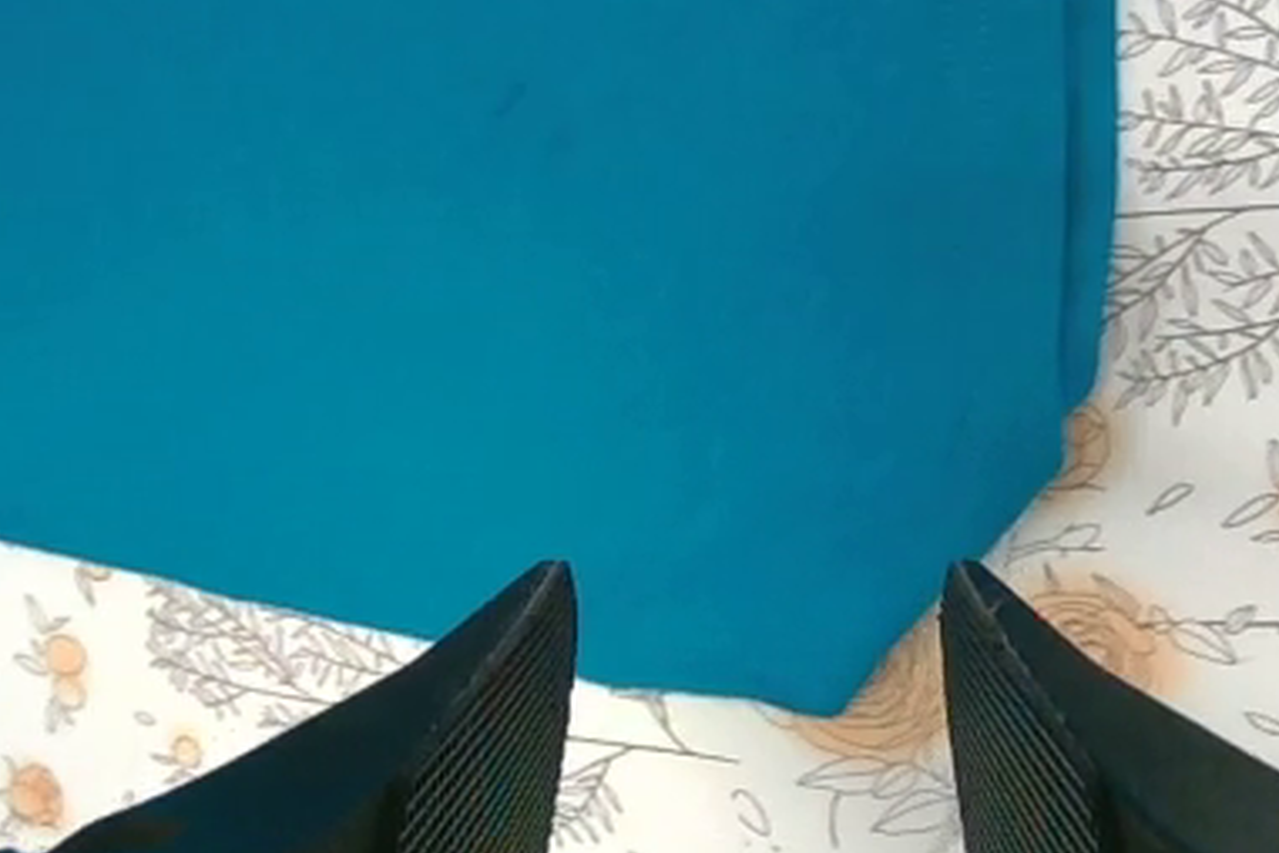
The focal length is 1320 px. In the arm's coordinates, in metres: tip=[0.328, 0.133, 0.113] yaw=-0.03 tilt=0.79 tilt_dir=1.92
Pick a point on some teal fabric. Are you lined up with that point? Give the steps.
Teal fabric: pixel (367, 105)
Where the gripper would land if lowered straight down: (958, 448)
Error right in the image ~ -0.126 m
Error up in the image ~ 0.065 m
Image right, in the arm's axes = (cos(yaw), sin(yaw)) = (cos(-0.03), sin(-0.03)) = (1.000, -0.030)
Image up, in the arm's axes = (-sin(yaw), cos(yaw)) = (0.030, 1.000)
Move = error right * image right + error up * image up = -0.126 * (1.000, -0.030) + 0.065 * (0.030, 1.000) = (-0.124, 0.069) m
New position = tip + move = (0.328, 0.133) + (-0.124, 0.069) = (0.204, 0.202) m
Length of the move = sqrt((-0.124)**2 + 0.069**2) = 0.142 m
Lined up (within 0.02 m)? 0.142 >= 0.02, so no
